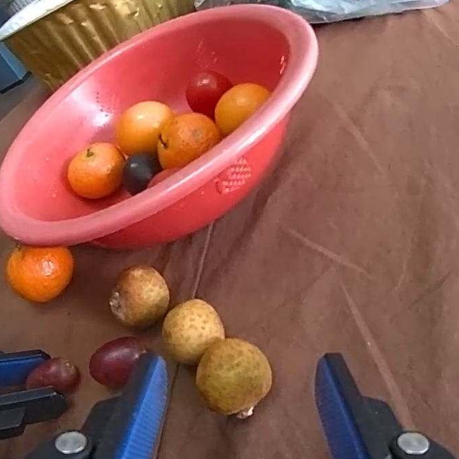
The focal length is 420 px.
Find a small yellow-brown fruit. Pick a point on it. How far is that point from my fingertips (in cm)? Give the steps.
Where the fingertips would meet: at (241, 374), depth ~ 12.9 cm
Small yellow-brown fruit: at (192, 325), depth ~ 15.3 cm
Forward = object depth - fingertip depth = 15.3 - 12.9 = 2.4 cm
Right of the fingertips ~ -1.8 cm
Down from the fingertips ~ -1.2 cm
Distance = sqrt(forward**2 + right**2 + down**2) = sqrt(2.4**2 + (-1.8)**2 + (-1.2)**2) = 3.2 cm
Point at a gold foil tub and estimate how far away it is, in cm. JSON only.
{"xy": [71, 26], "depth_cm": 31.0}
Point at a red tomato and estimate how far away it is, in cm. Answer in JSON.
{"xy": [207, 87], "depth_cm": 24.4}
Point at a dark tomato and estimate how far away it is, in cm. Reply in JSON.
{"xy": [139, 167], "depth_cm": 22.4}
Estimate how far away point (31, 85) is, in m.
2.052
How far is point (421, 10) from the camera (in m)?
0.274
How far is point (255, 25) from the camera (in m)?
0.221
